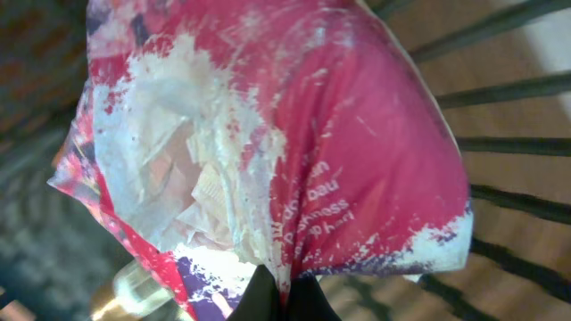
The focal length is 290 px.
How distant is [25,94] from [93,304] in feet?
0.602

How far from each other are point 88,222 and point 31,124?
0.317ft

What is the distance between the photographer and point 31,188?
0.258m

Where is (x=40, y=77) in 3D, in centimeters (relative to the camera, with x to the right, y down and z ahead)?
(-17.1, -5.8, 19.9)

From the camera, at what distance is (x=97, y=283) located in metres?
0.268

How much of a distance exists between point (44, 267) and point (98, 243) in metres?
0.050

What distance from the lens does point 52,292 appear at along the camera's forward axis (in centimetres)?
26.3

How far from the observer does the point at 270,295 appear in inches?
2.59

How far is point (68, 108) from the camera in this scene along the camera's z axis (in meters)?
0.245

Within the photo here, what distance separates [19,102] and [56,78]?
3.2cm

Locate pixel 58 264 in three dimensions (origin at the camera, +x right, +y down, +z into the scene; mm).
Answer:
(-210, 95, 264)

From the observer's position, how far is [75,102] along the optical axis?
0.804 feet

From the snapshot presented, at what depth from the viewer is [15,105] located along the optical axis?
207 mm

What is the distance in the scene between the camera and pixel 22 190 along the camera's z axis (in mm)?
257

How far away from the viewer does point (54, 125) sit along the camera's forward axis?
0.248m

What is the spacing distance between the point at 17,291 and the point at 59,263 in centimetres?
4.0

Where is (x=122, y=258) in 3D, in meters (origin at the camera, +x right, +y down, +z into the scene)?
(-0.155, 0.092, 0.271)
